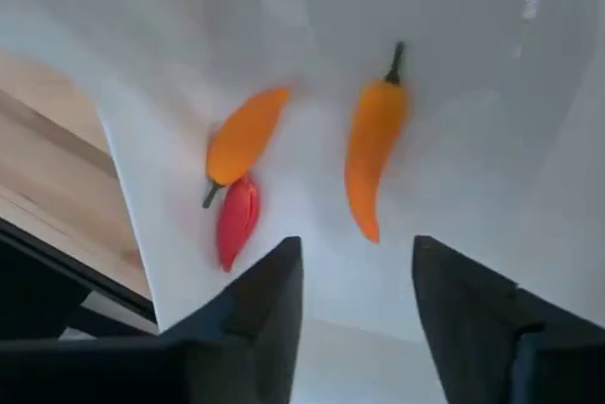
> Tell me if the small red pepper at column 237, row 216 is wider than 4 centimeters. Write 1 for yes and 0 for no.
0
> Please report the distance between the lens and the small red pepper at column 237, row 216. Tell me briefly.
About 17.6 centimeters.
